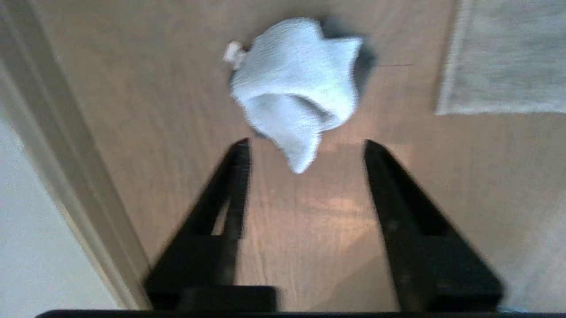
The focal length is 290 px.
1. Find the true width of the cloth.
10.5 centimetres
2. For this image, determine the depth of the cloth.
22.5 centimetres
